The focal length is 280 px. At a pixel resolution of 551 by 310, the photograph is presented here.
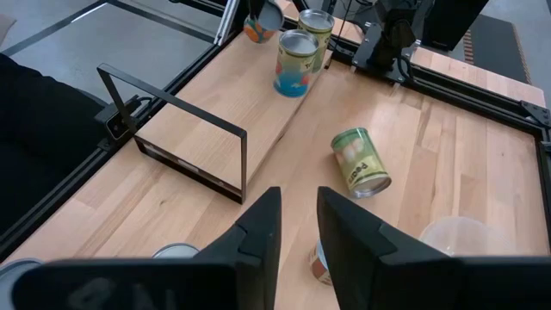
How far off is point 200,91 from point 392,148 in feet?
1.243

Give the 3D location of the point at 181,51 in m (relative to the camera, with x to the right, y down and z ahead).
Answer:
(-0.622, -0.694, 1.863)

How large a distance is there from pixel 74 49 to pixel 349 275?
7.383ft

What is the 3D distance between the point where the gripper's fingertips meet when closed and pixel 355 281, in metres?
0.041

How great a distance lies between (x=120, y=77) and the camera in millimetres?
319

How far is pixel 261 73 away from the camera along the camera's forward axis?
0.553m

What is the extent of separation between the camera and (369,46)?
27.03 inches

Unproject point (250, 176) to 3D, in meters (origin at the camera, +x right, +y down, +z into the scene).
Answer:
(-0.034, 0.033, 0.418)

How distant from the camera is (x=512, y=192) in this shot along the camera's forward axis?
0.511 metres

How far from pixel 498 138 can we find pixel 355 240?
2.269ft

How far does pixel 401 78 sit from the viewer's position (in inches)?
24.79

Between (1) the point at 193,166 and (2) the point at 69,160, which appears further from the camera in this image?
(2) the point at 69,160

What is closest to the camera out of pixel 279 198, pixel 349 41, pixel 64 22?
pixel 279 198

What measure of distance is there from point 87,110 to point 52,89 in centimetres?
9.3

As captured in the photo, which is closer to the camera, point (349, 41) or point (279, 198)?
point (279, 198)

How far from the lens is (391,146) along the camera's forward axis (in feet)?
1.780

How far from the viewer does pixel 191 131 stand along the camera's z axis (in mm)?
451

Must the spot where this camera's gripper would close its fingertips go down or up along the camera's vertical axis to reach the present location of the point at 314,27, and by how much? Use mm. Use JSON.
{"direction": "up", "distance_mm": 242}

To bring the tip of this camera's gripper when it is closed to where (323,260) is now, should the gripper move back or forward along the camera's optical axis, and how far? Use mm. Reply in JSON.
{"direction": "forward", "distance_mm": 242}

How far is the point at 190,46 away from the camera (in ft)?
6.245

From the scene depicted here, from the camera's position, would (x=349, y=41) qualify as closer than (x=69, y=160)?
No

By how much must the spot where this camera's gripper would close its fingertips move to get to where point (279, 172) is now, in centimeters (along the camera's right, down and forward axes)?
(-0.1, 1.2, 37.1)

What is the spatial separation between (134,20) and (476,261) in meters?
2.444

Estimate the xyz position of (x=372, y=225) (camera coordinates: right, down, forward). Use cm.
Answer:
(2.5, 1.8, 7.2)

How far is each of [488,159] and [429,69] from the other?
252mm

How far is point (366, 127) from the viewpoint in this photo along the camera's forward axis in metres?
0.564

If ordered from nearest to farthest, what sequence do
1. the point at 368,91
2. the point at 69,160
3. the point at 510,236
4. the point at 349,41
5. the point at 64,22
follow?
the point at 510,236 < the point at 69,160 < the point at 368,91 < the point at 349,41 < the point at 64,22
